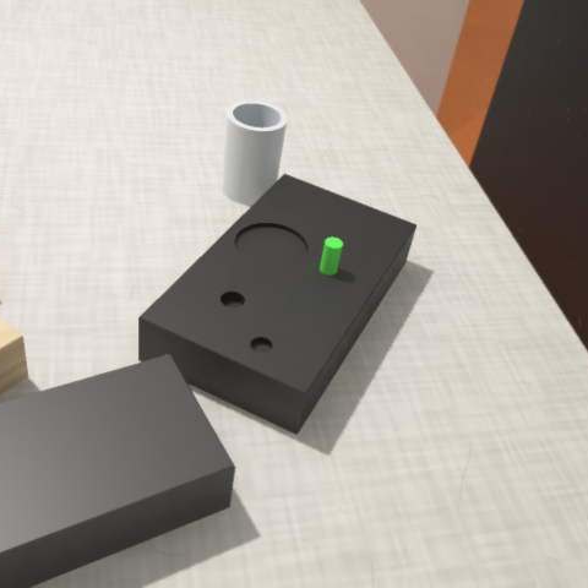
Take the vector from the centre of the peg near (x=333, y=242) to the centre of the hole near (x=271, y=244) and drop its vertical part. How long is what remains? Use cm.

3.5cm.

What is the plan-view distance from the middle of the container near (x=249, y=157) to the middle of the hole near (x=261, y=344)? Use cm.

17.3cm.

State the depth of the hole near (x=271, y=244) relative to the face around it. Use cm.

0.3cm.

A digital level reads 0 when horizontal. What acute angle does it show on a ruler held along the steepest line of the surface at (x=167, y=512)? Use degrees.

90 deg.

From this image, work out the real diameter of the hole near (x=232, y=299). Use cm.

1.2cm.

